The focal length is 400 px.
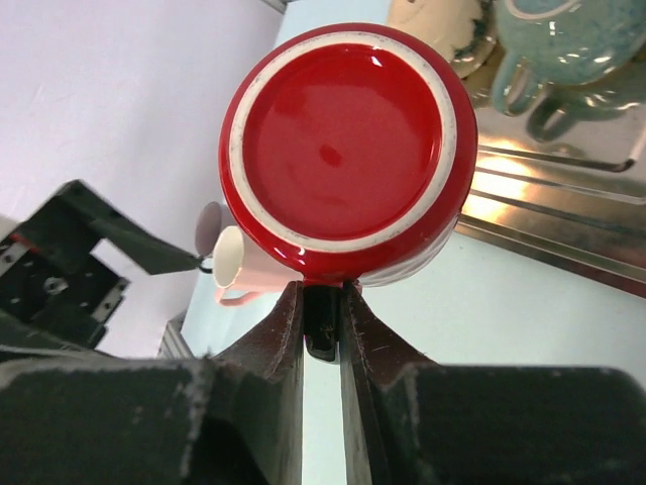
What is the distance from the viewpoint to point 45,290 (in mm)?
307

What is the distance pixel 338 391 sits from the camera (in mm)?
475

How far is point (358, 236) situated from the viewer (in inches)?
4.32

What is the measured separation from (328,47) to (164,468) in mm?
116

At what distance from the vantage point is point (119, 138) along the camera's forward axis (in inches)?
28.00

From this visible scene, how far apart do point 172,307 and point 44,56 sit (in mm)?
529

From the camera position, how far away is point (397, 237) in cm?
10.8

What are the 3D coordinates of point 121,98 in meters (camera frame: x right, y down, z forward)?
(-0.363, -0.258, 0.690)

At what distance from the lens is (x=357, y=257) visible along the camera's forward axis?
0.11 meters

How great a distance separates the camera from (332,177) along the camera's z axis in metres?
0.12

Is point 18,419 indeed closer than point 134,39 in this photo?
Yes

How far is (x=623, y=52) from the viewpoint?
284 millimetres

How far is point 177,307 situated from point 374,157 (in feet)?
2.88

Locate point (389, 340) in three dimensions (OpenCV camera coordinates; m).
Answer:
(0.014, 0.021, 0.089)

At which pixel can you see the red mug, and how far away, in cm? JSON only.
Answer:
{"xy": [348, 152], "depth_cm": 11.7}

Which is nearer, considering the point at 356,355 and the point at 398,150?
the point at 356,355

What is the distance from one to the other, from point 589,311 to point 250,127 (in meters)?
0.29

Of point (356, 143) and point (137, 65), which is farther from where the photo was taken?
point (137, 65)
